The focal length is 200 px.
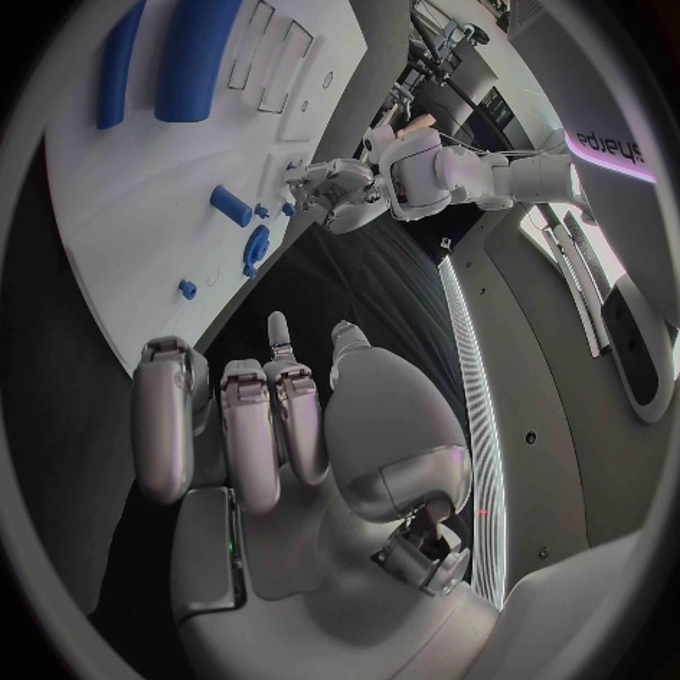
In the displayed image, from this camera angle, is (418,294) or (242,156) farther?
(418,294)

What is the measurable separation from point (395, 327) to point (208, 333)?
3.460 feet

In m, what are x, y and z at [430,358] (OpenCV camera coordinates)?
(0.623, 0.099, 1.258)

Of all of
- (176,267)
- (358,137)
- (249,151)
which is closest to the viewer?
(176,267)

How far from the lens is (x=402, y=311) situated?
4.355 feet

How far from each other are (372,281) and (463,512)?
127.8 centimetres

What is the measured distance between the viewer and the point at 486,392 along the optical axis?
1.252 meters

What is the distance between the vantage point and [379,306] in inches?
46.13

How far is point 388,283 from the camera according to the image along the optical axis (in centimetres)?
139.9

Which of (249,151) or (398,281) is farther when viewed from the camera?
(398,281)

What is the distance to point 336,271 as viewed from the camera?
3.525ft

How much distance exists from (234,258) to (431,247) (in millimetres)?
3120

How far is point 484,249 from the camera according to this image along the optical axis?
6.317 feet

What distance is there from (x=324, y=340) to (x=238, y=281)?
1.664 ft

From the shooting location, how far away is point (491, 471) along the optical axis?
0.922 metres

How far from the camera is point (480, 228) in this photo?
2.141m

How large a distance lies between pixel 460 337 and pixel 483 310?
35.0 centimetres

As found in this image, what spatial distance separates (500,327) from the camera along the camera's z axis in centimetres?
137.1

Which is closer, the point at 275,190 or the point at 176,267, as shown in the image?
the point at 176,267

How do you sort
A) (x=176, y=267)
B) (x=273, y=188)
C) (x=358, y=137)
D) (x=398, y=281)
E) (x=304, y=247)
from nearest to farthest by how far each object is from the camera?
(x=176, y=267) < (x=273, y=188) < (x=358, y=137) < (x=304, y=247) < (x=398, y=281)

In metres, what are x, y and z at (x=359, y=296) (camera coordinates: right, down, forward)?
(0.112, -0.201, 1.092)

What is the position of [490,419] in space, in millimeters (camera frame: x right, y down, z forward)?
(1094, 461, 1118)

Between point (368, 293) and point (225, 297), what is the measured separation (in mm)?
964
